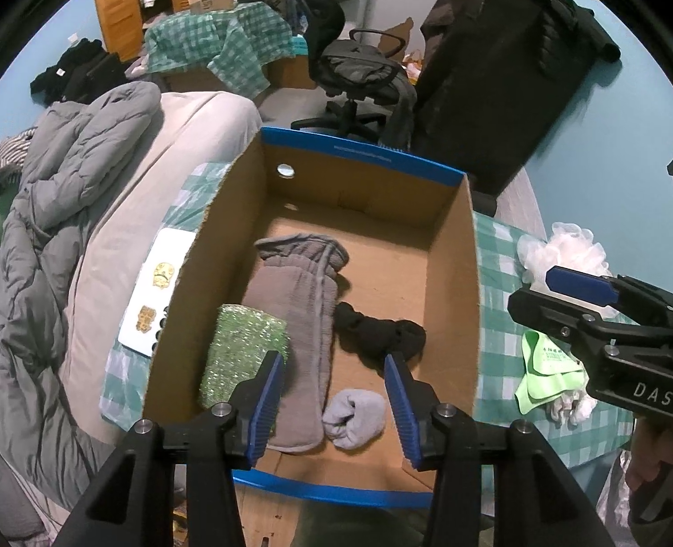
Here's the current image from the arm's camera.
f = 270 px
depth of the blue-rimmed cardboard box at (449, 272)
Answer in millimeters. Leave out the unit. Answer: 256
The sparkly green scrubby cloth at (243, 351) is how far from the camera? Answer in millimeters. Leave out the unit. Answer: 208
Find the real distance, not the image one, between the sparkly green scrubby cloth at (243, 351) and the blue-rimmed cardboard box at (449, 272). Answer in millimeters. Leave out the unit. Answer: 205
